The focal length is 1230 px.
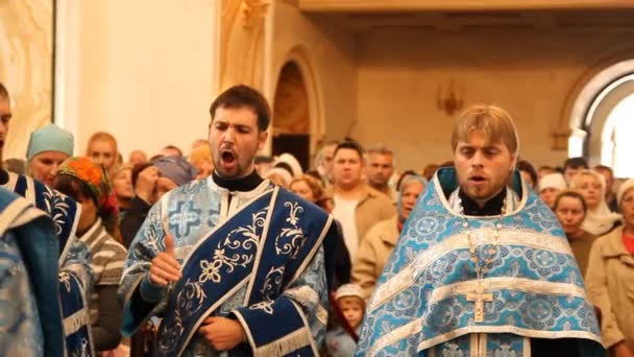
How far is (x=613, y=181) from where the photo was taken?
13500mm

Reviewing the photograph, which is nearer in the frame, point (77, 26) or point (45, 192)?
point (45, 192)

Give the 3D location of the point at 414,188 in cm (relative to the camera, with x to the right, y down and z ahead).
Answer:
(54, 6, 683)

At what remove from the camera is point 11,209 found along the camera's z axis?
2.78m

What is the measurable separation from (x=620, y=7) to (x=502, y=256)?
14.7 metres

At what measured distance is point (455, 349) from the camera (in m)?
3.92

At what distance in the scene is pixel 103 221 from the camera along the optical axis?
5062 millimetres

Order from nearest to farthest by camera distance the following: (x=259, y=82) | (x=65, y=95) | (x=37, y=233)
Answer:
1. (x=37, y=233)
2. (x=65, y=95)
3. (x=259, y=82)

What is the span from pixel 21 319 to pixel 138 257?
4.21 ft

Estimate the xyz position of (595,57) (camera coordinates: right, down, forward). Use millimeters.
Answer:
(4799, -2072, 21156)

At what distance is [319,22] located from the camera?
775 inches

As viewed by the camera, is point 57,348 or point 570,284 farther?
point 570,284

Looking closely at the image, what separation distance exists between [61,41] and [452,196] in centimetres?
912

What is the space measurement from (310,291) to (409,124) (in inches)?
725

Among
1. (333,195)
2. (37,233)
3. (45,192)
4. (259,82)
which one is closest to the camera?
(37,233)

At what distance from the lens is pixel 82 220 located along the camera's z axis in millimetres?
4727

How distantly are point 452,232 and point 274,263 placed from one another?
0.59 meters

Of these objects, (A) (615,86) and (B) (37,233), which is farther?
(A) (615,86)

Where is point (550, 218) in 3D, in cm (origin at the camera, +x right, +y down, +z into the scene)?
(77, 13, 407)

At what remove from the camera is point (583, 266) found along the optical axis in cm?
720

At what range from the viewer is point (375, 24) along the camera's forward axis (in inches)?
837

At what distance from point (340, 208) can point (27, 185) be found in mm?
4319

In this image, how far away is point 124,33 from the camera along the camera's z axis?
543 inches
